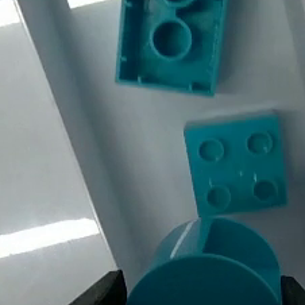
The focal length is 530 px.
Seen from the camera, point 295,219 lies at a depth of 197 mm.
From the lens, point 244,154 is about 177 mm away.
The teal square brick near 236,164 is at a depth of 177 mm.
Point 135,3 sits 168 mm from the camera.
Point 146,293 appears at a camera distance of 120 mm.
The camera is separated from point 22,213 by 210 mm.
